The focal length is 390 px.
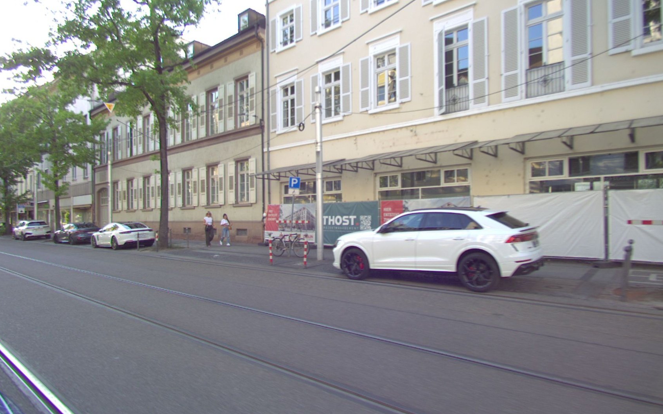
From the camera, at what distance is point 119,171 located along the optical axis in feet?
105

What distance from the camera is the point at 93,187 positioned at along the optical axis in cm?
3540

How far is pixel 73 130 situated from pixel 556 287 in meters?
33.2

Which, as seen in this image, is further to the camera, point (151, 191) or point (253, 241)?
point (151, 191)

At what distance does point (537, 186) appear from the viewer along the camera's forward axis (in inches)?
489

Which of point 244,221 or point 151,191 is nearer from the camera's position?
point 244,221

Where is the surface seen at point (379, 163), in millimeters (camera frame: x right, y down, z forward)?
(1905, -1683, 15814)

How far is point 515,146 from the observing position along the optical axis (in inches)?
498

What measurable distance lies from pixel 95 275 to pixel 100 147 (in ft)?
95.5

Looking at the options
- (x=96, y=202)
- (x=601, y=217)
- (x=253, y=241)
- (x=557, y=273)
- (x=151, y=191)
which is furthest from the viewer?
(x=96, y=202)

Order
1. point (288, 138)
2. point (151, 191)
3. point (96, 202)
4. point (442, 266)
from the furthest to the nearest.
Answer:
point (96, 202) > point (151, 191) > point (288, 138) > point (442, 266)

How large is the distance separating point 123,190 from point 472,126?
2799cm

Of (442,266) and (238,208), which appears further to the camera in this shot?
(238,208)

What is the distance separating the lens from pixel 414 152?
14853mm

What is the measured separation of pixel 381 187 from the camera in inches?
623

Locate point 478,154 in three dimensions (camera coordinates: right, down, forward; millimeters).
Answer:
(4922, -1716, 13366)

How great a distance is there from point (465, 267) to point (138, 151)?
28.3 m

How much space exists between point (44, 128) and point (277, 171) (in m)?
24.3

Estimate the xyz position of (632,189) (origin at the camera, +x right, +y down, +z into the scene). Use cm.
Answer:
(751, -44, 1008)

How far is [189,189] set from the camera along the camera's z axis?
25.4 metres

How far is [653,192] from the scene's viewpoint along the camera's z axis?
32.4 feet

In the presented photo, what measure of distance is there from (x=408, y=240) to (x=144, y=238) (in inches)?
631

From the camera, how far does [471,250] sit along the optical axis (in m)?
8.31
